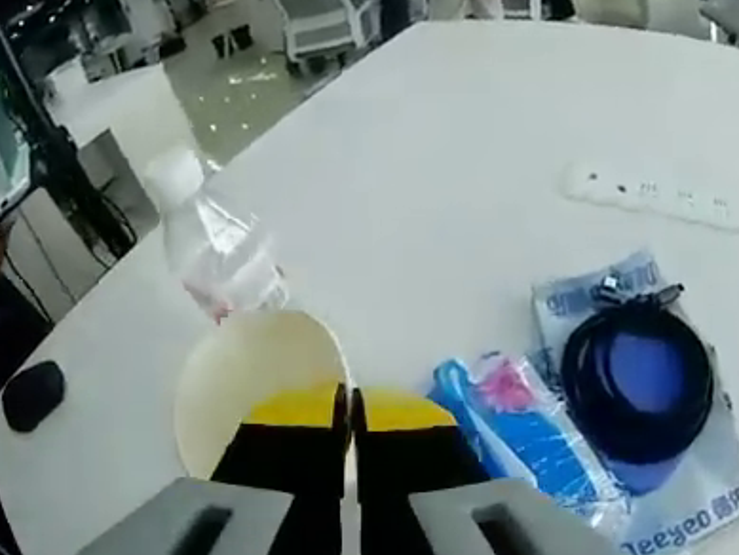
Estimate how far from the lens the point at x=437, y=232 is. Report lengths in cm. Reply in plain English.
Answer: The z-distance from the camera to the point at x=437, y=232 is 35.4 centimeters.
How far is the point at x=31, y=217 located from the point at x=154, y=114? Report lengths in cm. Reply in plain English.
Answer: As the crow flies, the point at x=31, y=217 to the point at x=154, y=114 is 76.1 centimeters.
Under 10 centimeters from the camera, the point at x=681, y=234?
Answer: No.
